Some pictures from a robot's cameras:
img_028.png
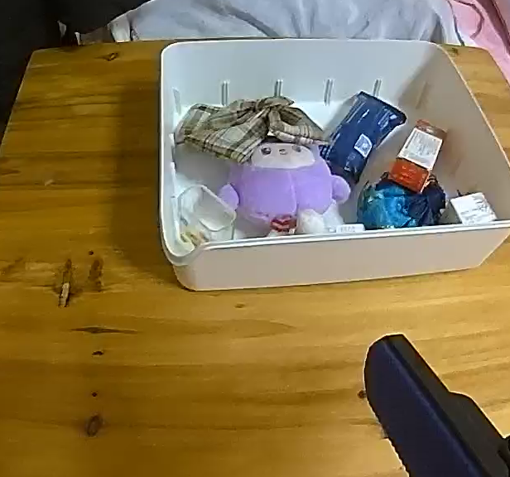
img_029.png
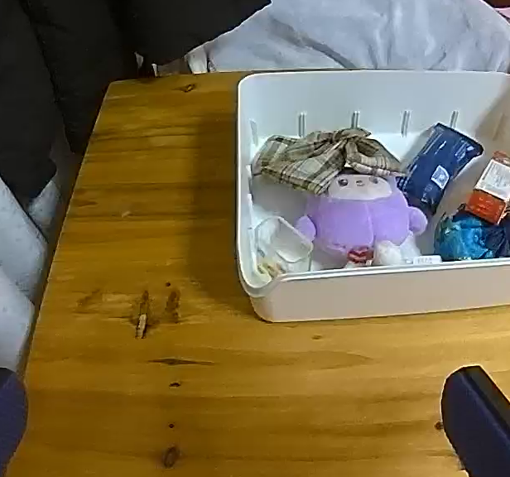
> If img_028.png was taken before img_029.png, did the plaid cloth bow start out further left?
Yes.
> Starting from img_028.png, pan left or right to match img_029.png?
Left.
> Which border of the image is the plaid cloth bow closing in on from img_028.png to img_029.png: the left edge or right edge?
Right edge.
